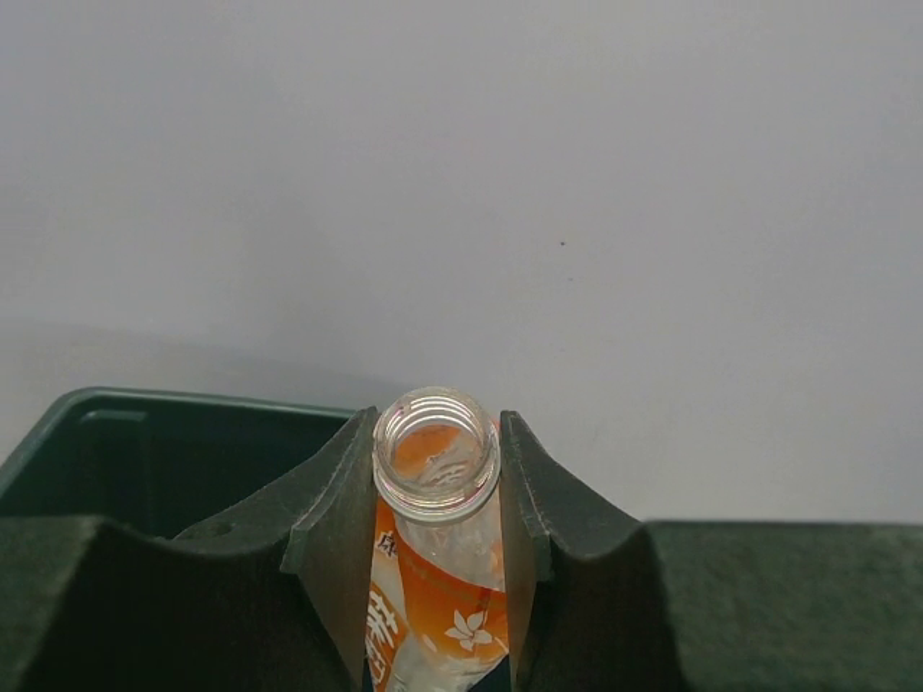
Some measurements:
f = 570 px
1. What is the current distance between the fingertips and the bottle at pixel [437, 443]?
About 0.6 cm
